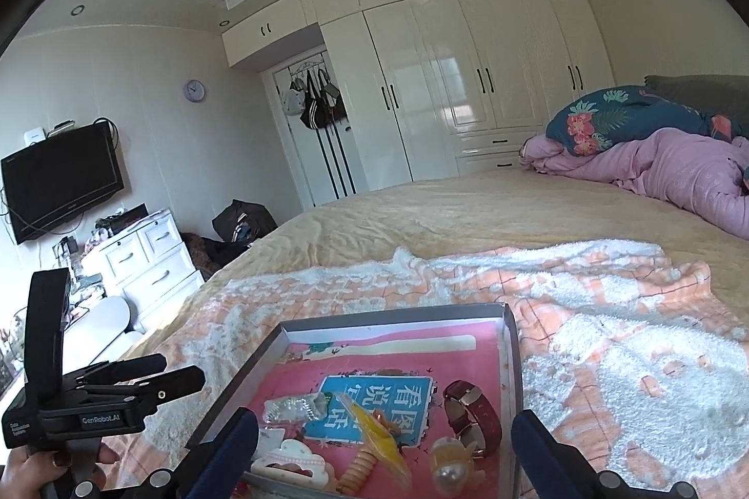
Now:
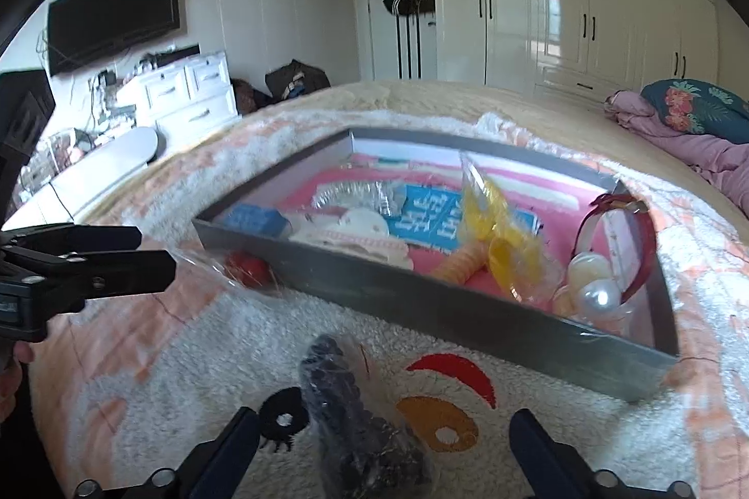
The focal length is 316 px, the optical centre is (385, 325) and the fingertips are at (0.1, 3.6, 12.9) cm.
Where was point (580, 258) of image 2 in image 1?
[439, 444]
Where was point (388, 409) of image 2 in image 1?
out of view
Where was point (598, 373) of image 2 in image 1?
out of view
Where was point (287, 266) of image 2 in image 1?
[257, 483]
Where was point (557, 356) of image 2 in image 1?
out of view
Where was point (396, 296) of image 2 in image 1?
[326, 498]
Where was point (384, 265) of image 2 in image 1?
[311, 486]
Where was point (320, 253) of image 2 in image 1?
[272, 481]
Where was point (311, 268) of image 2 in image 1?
[270, 485]
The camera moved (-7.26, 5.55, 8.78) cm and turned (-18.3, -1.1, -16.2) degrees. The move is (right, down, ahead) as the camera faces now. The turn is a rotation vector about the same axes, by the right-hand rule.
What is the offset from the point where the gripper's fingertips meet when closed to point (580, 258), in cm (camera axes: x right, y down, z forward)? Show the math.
In image 1: (439, 444)
Lens distortion: too large to triangulate
Depth by eye ~ 13.0 cm
Right of the camera ~ 9.6 cm
Down from the camera ~ -3.3 cm
Offset = (right, down, depth) - fingertips = (9.6, -3.3, 13.0) - (0.1, 3.6, 12.9) = (9.5, -6.9, 0.1) cm
Between the fingers? no
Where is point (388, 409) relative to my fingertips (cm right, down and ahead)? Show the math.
In image 1: out of view, so can't triangulate
Depth by eye ~ 11.1 cm
Right of the camera = (x - centre x) * depth / focal length = (388 - 385) * 11.1 / 316 = 0.1 cm
Down from the camera = (y - centre y) * depth / focal length = (409 - 325) * 11.1 / 316 = 3.0 cm
Offset = (right, down, depth) - fingertips = (0.1, 3.0, 11.1) - (0.1, 3.6, 12.9) = (0.0, -0.6, -1.8) cm
Between the fingers? maybe
